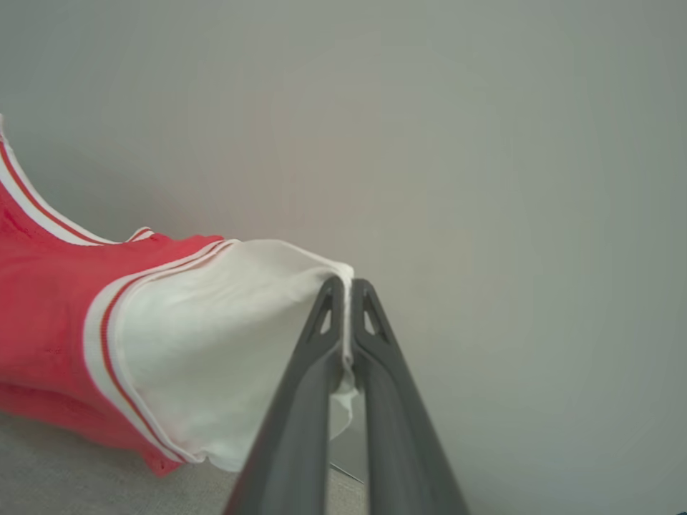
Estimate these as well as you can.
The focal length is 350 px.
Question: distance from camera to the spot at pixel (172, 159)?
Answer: 14.8 in

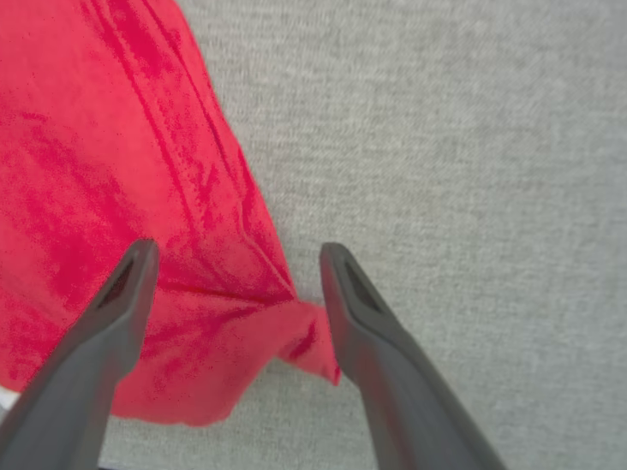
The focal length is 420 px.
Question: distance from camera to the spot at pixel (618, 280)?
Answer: 5.9 in

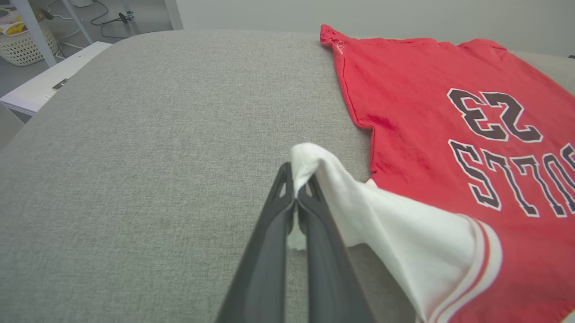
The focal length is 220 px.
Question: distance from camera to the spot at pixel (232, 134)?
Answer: 8.1 in

